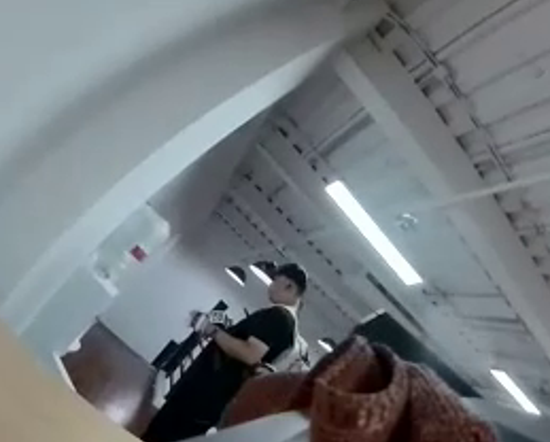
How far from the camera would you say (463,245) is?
266.7 centimetres

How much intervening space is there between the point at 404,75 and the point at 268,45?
102.7 centimetres

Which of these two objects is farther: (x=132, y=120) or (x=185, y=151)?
(x=185, y=151)

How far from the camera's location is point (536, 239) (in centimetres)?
192.9

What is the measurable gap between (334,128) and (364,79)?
1.14m

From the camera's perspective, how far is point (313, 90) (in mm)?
2837

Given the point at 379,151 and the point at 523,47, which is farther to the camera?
the point at 379,151

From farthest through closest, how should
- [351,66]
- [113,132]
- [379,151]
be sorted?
[379,151], [351,66], [113,132]

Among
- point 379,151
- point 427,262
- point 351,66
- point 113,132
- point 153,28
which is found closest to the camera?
point 153,28

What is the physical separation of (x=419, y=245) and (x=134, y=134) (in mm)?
2954

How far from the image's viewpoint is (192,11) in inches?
41.14

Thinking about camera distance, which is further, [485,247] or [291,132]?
[291,132]

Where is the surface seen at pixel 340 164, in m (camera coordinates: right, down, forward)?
(0.663, -0.597, 3.306)

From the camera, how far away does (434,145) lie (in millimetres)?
1895

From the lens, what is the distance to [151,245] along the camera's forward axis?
1984 millimetres

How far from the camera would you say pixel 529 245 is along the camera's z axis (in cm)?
202.3

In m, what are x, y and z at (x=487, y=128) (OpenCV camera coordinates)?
(1.327, -0.642, 1.732)

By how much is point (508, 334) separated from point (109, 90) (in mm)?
4358

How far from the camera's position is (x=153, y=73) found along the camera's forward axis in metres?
1.23

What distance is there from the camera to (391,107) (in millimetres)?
1840

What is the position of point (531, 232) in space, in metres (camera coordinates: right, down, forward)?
(1.947, 0.066, 1.931)

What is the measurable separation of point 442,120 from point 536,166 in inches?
28.54

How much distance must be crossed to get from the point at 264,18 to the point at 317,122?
1754 millimetres
